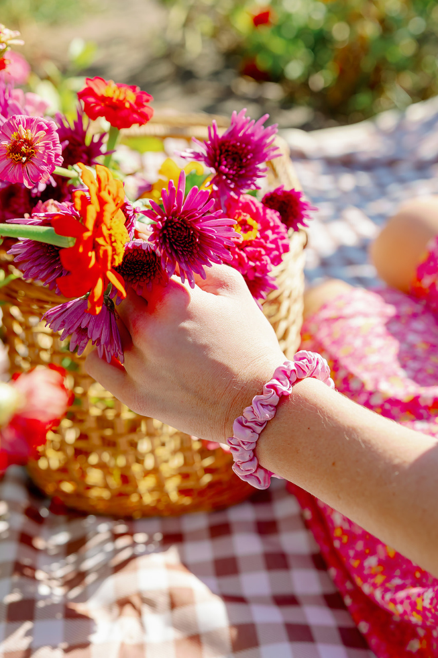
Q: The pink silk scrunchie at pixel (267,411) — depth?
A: Around 0.395 m.
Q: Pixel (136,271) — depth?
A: Around 0.394 m.
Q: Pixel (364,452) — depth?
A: Around 0.382 m.
